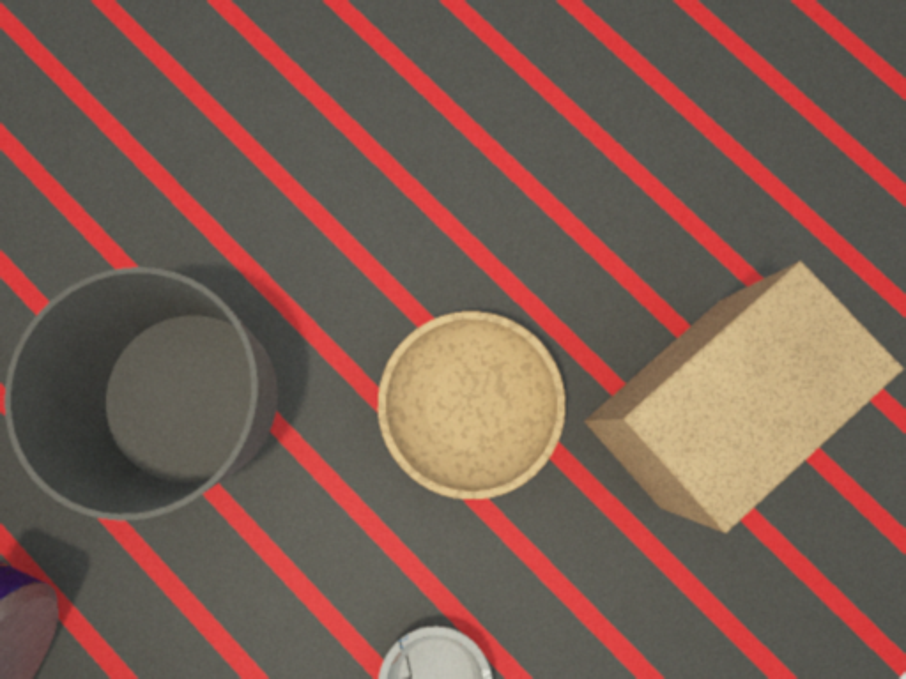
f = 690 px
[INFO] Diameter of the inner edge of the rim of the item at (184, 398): 10cm
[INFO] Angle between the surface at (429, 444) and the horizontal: 32°
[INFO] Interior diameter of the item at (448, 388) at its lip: 8cm
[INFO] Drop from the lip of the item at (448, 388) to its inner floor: 2cm
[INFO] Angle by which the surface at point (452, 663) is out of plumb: 90°
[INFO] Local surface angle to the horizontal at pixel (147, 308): 83°
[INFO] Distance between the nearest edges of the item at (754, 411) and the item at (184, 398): 14cm
